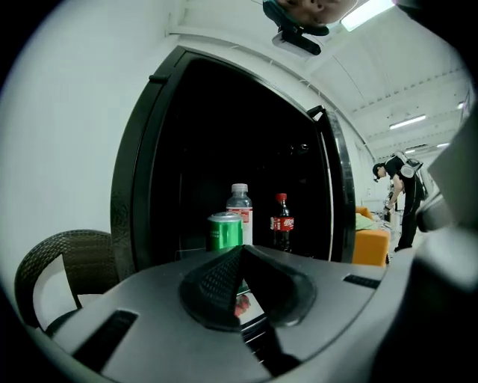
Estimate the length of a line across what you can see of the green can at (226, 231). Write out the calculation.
Physical span ~ 5.7 cm
Opposite edges: (208, 231), (242, 231)
Apparent span = 242 - 208 = 34 px
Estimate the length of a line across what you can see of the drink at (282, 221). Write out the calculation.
Physical span ~ 5.7 cm
Opposite edges: (270, 220), (292, 223)
Apparent span = sqrt((292 - 270)**2 + (223 - 220)**2) = 22 px
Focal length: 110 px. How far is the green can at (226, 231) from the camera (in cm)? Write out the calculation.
Distance = focal length * physical span / apparent span = 110 * 5.7 / 34 = 18.4 cm
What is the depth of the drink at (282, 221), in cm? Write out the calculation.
Distance = focal length * physical span / apparent span = 110 * 5.7 / 22 = 28.5 cm
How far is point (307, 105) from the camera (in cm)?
125.0
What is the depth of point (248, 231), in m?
0.23
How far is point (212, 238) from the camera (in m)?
0.18
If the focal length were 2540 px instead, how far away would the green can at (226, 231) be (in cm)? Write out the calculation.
Distance = focal length * physical span / apparent span = 2540 * 5.7 / 34 = 425.8 cm
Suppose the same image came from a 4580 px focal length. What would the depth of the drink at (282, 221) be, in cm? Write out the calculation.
Distance = focal length * physical span / apparent span = 4580 * 5.7 / 22 = 1186.6 cm
